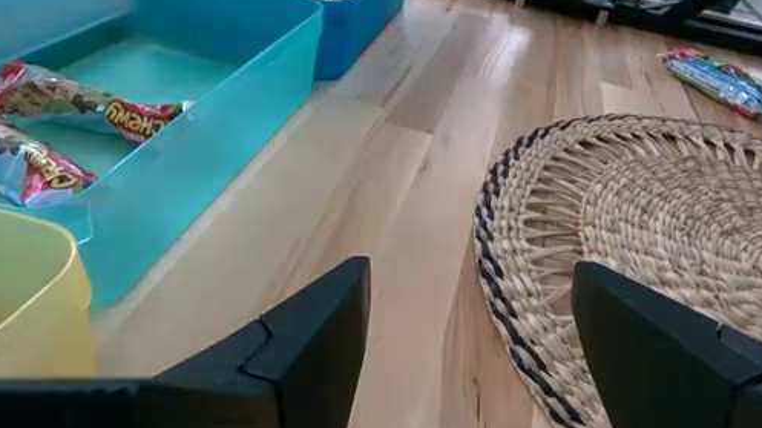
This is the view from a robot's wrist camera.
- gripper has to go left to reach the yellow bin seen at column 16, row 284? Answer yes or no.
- Yes.
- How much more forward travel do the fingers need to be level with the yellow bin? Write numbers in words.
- Six centimetres.
